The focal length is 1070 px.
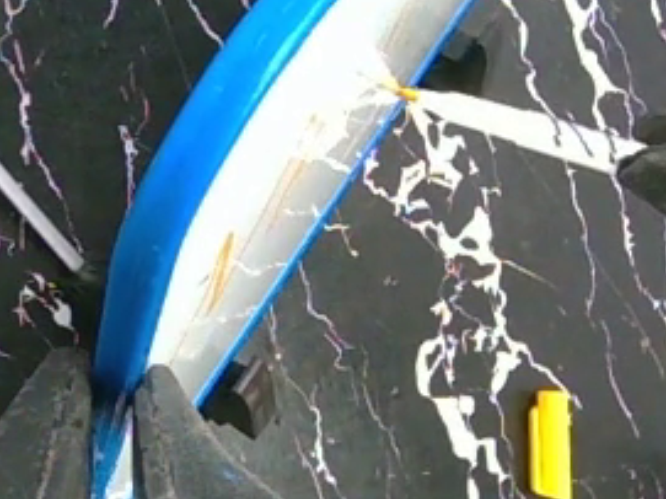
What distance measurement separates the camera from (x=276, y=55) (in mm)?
96

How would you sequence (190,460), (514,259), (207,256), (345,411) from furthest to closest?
1. (514,259)
2. (345,411)
3. (207,256)
4. (190,460)

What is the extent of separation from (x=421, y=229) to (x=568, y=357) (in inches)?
3.66

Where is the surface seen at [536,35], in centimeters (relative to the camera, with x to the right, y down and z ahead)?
(7.8, -8.4, 44.0)

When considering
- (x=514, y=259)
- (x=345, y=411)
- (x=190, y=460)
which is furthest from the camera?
(x=514, y=259)

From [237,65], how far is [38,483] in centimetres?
4.2

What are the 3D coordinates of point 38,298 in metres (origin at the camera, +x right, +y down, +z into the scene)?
(-0.085, 0.014, 0.296)

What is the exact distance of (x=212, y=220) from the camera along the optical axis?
4.80 inches

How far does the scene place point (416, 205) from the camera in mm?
394

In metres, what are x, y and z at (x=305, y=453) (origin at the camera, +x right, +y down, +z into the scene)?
(-0.010, 0.068, 0.357)

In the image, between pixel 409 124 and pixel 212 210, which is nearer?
pixel 212 210

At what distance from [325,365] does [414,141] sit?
0.089m

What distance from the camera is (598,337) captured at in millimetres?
457

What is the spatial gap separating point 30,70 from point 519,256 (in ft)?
0.692

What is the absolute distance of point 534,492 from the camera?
16.75 inches

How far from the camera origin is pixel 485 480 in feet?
1.353

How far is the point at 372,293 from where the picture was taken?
0.379m

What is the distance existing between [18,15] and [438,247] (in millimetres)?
178

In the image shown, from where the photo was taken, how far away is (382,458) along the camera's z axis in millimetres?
379

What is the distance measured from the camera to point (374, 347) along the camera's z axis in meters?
0.379

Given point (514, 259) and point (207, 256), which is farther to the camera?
point (514, 259)

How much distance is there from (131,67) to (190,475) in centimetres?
23.9
